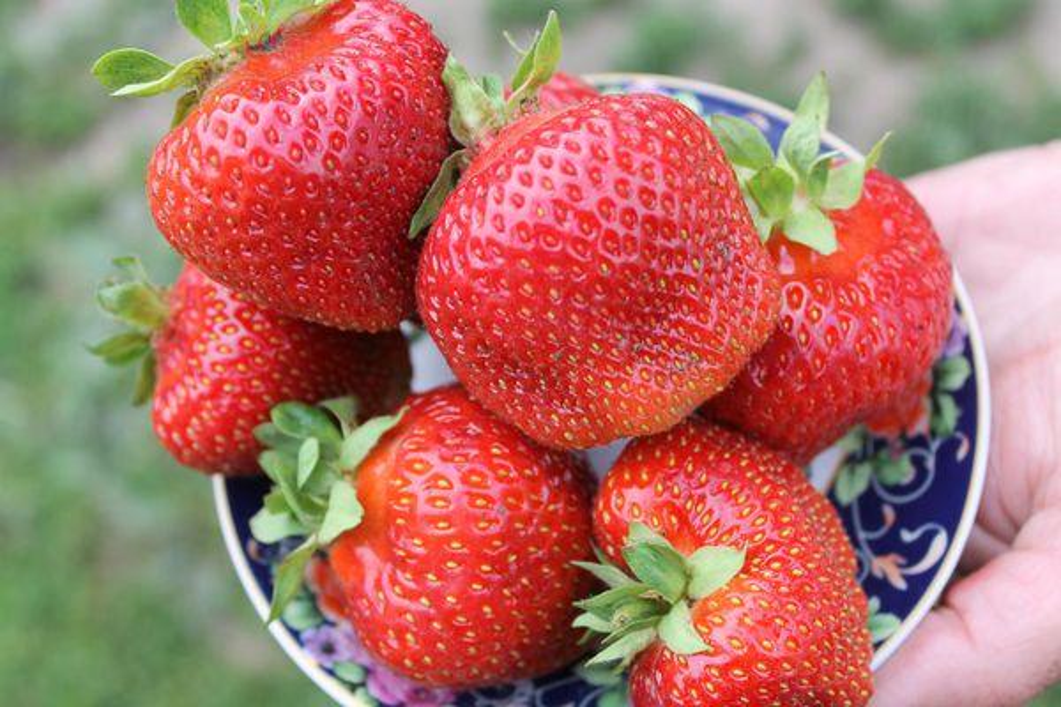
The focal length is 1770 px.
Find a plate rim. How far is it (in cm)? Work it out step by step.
Position in the image: (906, 624)
Opposite edges: (243, 587), (980, 333)
Size in pixels = sqrt((980 - 243)**2 + (587 - 333)**2) = 780 px
Actual size ~ 13.3 cm
Depth = focal length * actual size / size in pixels = 1770 * 13.3 / 780 = 30.2 cm
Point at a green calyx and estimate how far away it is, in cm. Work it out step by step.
Position in the image: (487, 110)
Opposite edges: (409, 235), (557, 16)
Size in pixels = sqrt((557 - 409)**2 + (235 - 16)**2) = 264 px
Actual size ~ 4.1 cm
Depth = focal length * actual size / size in pixels = 1770 * 4.1 / 264 = 27.5 cm
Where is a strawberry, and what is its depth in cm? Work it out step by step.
Position in the image: (589, 260)
Opposite edges: (451, 59), (674, 423)
Size in pixels = sqrt((674 - 451)**2 + (423 - 59)**2) = 427 px
Actual size ~ 6.3 cm
Depth = focal length * actual size / size in pixels = 1770 * 6.3 / 427 = 26.1 cm
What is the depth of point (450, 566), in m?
0.278
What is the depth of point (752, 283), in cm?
26.9
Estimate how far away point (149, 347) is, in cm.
31.6
